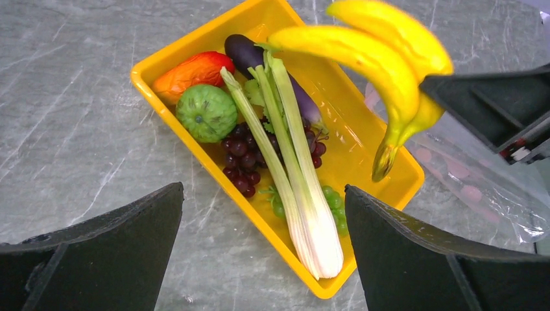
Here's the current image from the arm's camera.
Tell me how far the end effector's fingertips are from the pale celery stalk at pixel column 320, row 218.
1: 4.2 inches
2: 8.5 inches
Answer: 2
